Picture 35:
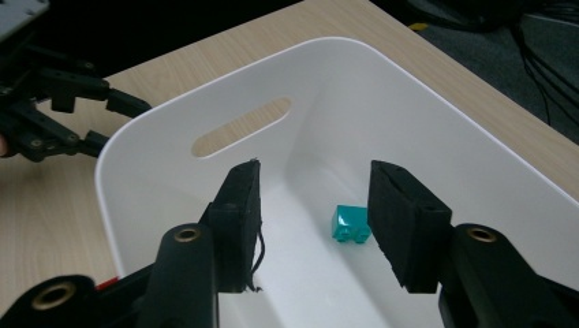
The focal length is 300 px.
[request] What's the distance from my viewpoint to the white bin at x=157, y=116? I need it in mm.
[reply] 170 millimeters.
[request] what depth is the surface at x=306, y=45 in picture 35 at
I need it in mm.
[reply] 196 millimeters.
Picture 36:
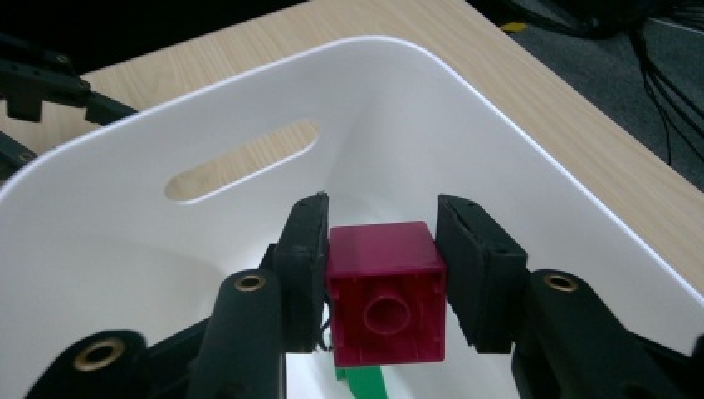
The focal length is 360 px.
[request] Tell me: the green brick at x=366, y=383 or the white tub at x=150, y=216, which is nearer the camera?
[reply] The white tub.
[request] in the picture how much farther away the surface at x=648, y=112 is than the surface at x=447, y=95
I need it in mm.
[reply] 1013 millimeters.
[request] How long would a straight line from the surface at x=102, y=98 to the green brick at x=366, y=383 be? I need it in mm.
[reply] 255 millimeters.
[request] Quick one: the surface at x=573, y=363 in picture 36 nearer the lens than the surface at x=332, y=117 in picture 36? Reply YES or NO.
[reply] YES.
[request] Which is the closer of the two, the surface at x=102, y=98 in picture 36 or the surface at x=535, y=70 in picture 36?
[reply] The surface at x=102, y=98 in picture 36.
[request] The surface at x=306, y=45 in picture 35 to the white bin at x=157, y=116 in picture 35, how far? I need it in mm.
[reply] 104 millimeters.
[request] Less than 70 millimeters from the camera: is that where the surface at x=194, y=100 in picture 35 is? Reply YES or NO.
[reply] NO.
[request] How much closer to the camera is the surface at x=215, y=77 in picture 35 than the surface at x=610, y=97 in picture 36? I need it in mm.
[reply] 800 millimeters.
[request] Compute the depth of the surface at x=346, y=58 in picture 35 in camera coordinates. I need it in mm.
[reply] 205 millimeters.
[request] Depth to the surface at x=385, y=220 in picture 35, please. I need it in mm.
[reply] 85 millimeters.
